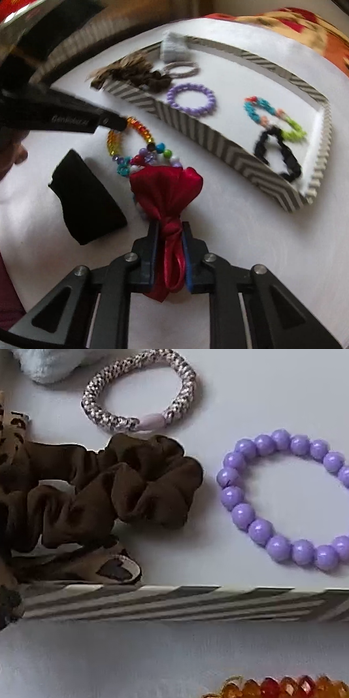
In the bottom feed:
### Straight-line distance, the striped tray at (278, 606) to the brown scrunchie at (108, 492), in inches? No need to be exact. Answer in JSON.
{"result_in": 3}

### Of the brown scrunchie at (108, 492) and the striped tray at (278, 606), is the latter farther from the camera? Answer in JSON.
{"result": false}

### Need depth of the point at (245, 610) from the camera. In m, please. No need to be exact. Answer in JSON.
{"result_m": 0.12}

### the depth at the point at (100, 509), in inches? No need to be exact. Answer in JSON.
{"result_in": 5}

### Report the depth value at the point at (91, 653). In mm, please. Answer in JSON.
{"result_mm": 132}

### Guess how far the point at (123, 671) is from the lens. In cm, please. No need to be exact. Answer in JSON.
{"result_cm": 13}

